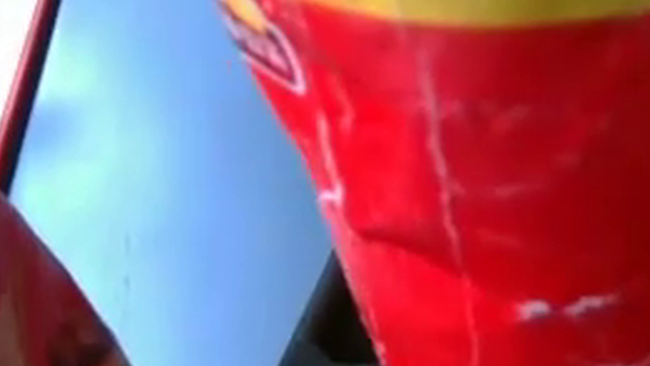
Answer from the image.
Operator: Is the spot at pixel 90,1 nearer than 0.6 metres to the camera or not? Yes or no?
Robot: yes
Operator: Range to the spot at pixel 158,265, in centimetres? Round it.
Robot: About 25 centimetres from the camera.
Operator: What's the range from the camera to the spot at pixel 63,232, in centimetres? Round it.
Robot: It's about 27 centimetres away.
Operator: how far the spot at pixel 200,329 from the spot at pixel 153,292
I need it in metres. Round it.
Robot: Roughly 0.02 metres.
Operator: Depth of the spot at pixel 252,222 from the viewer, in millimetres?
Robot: Estimated at 245 millimetres.
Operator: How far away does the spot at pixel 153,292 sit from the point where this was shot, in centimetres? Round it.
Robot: 24 centimetres.
